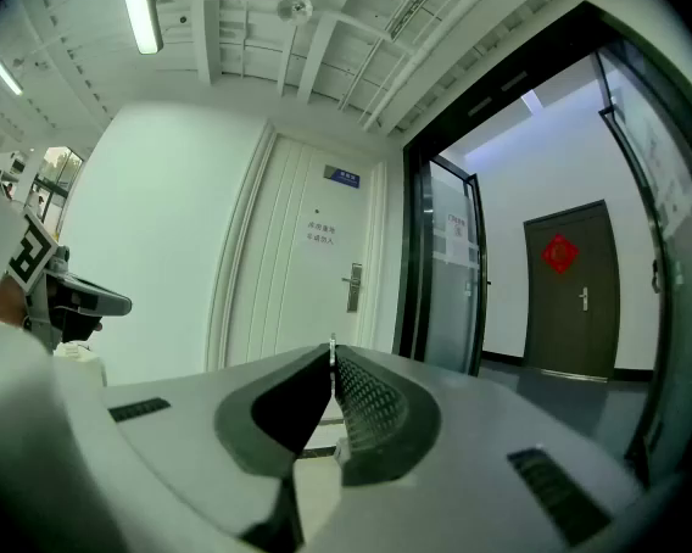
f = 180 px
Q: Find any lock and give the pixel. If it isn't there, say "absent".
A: [353, 286]
